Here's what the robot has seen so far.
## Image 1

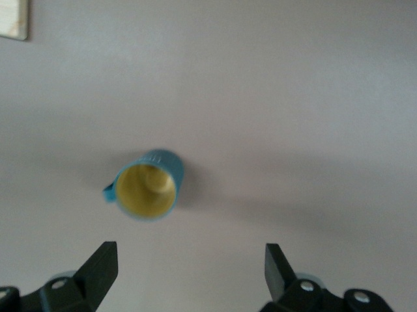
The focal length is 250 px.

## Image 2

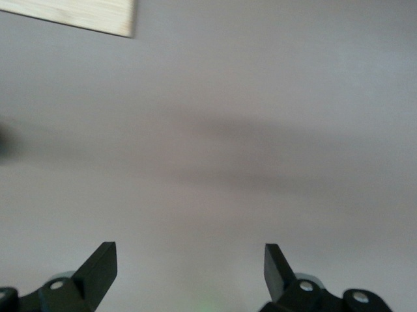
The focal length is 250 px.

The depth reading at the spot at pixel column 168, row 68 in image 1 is 380mm.
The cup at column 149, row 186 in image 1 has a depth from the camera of 422mm.
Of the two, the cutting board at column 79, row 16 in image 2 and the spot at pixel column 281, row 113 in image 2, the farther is the spot at pixel column 281, row 113 in image 2.
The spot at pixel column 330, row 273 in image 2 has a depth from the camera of 610mm.
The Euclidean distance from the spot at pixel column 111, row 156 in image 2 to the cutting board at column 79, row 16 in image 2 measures 234mm.
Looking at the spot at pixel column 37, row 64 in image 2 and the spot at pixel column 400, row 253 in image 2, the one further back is the spot at pixel column 400, row 253 in image 2.
